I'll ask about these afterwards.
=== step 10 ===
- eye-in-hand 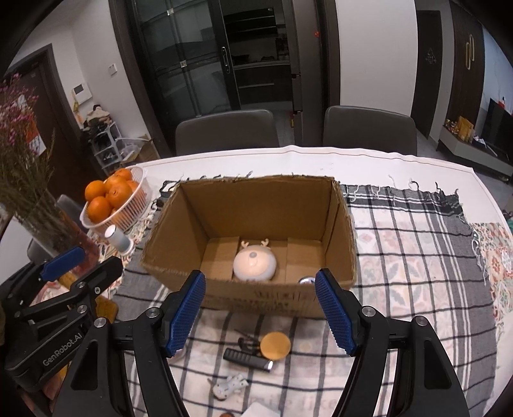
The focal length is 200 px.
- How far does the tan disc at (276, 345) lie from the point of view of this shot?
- 219 millimeters
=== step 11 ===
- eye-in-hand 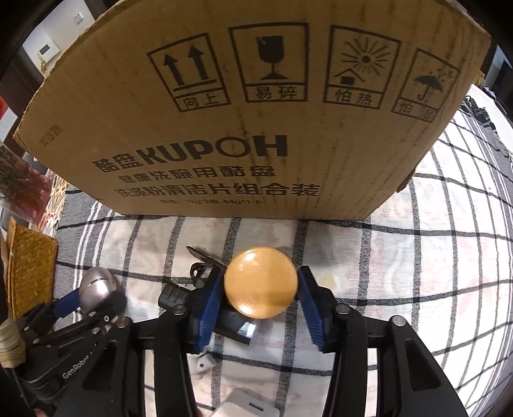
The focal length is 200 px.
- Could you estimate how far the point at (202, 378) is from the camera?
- 117 millimeters
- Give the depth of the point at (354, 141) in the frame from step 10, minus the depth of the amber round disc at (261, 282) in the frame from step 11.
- 462 millimeters
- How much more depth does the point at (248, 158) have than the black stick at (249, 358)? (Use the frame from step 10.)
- 348 millimeters
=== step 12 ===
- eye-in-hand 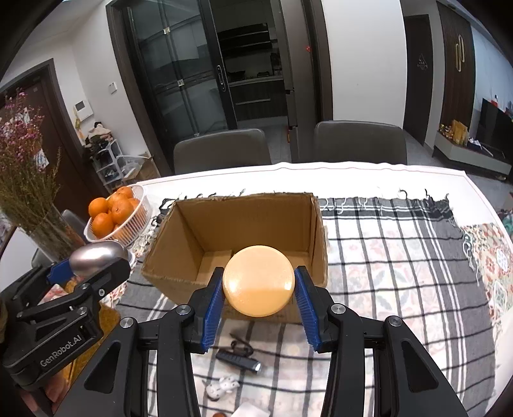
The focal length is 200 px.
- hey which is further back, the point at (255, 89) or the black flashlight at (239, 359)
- the point at (255, 89)
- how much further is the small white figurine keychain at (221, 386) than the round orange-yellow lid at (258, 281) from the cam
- 109 millimeters
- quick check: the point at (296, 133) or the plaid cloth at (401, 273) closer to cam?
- the plaid cloth at (401, 273)
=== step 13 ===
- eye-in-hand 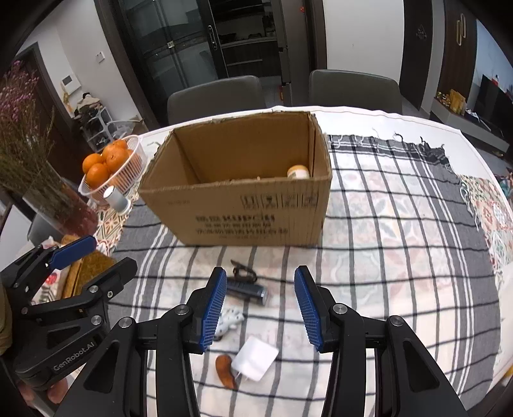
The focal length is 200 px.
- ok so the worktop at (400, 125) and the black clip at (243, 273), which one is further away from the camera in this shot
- the worktop
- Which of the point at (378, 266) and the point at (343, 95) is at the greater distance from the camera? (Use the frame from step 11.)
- the point at (378, 266)
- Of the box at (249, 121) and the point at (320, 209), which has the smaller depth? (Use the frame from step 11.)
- the box at (249, 121)
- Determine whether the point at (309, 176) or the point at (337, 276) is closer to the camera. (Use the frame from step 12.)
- the point at (337, 276)
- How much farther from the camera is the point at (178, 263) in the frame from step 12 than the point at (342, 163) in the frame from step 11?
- 240 millimeters
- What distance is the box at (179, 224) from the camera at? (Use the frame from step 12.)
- 325 millimeters
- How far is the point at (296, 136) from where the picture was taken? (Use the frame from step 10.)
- 1614 millimeters
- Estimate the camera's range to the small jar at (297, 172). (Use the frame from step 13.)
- 320 millimeters
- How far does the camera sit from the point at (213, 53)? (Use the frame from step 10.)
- 985 millimeters
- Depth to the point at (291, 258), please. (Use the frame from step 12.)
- 363 millimeters
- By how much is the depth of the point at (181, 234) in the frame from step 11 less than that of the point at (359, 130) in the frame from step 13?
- 291 millimeters
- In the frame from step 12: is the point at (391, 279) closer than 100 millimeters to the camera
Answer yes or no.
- no
